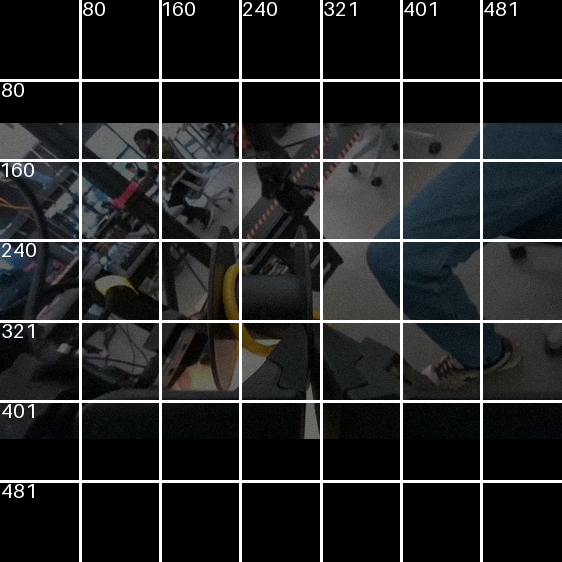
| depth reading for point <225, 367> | 11.9 cm |
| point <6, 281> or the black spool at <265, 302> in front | The black spool at <265, 302> |
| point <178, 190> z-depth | 342.9 cm |
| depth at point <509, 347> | 84.2 cm |
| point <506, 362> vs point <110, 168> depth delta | 33.5 cm |
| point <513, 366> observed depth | 85.3 cm |
